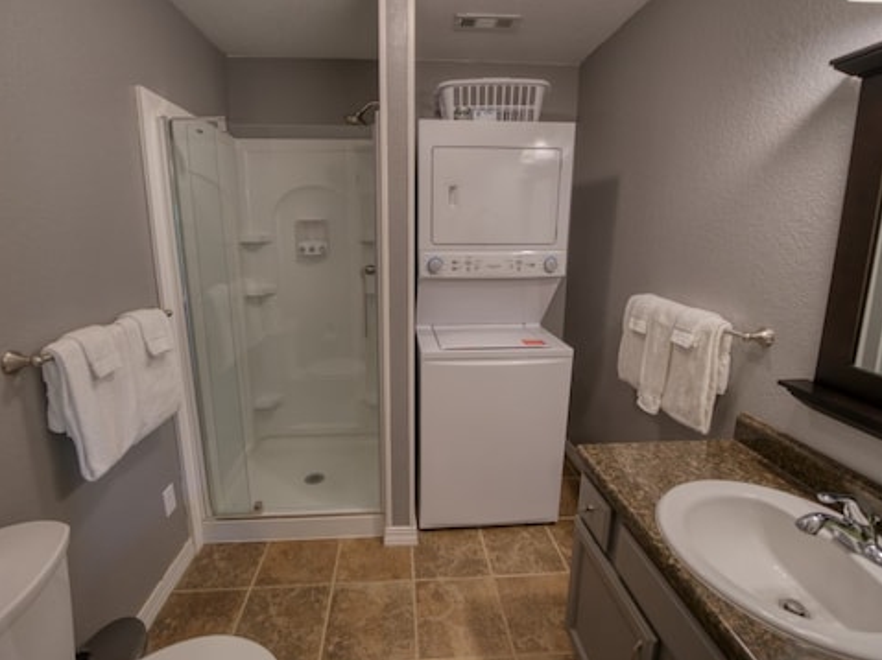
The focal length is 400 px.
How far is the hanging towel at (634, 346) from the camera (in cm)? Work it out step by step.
Endpoints: (644, 293), (625, 382)
Actual size ≈ 36.8 cm
Size in the image = √((644 − 625)² + (382 − 293)²) = 91 px
Depth = focal length × actual size / size in the image = 400 × 36.8 / 91 = 161.8 cm
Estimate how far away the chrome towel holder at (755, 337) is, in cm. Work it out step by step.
Endpoints: (726, 333), (775, 334)
Actual size ≈ 14.7 cm
Size in the image = √((775 − 726)² + (334 − 333)²) = 49 px
Depth = focal length × actual size / size in the image = 400 × 14.7 / 49 = 120.0 cm
